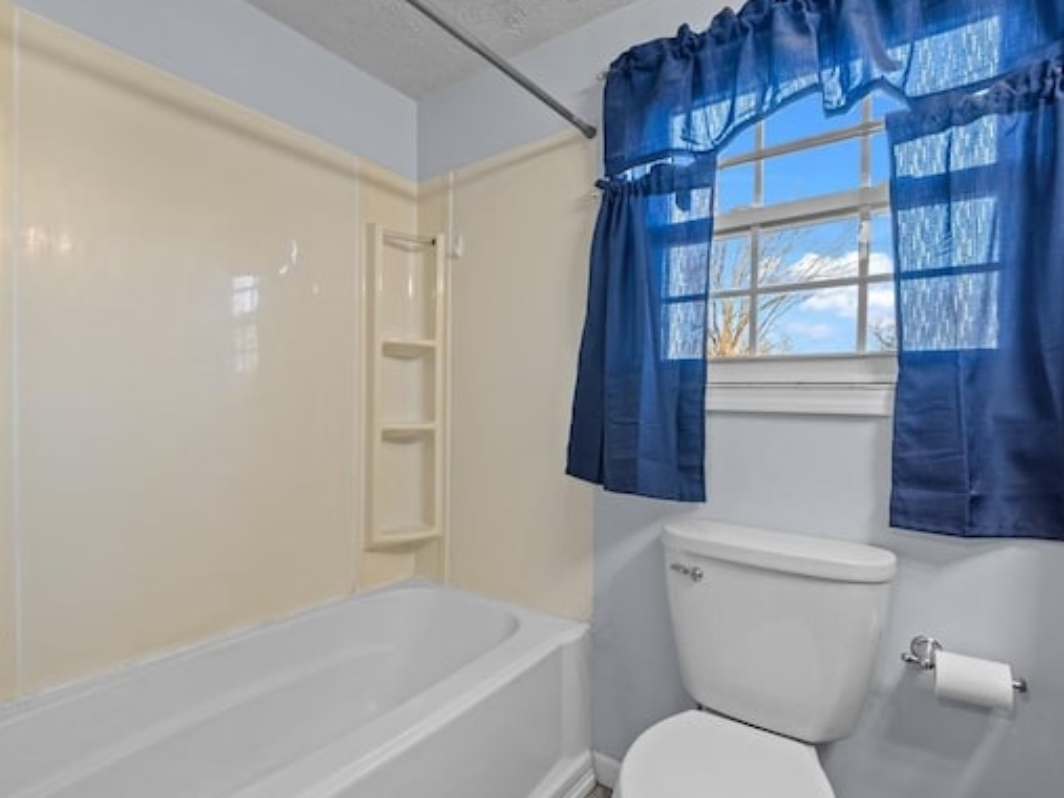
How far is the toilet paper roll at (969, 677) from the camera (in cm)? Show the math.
Endpoints: (933, 672), (1016, 690)
Real size ≈ 16.4 cm
Size in pixels = √((1016 - 933)² + (690 - 672)²) = 85 px
Focal length ≈ 580 px
Depth = focal length · real size / size in pixels = 580 · 16.4 / 85 = 111.9 cm
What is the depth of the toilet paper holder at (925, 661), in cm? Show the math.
Endpoints: (908, 647), (1028, 690)
Real size ≈ 26.6 cm
Size in pixels = √((1028 - 908)² + (690 - 647)²) = 127 px
Depth = focal length · real size / size in pixels = 580 · 26.6 / 127 = 121.5 cm
